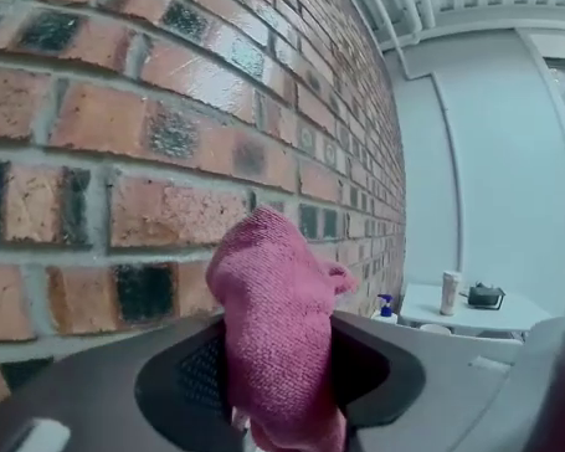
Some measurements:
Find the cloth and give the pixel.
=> (273, 318)
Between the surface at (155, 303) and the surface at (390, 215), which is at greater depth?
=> The surface at (390, 215).
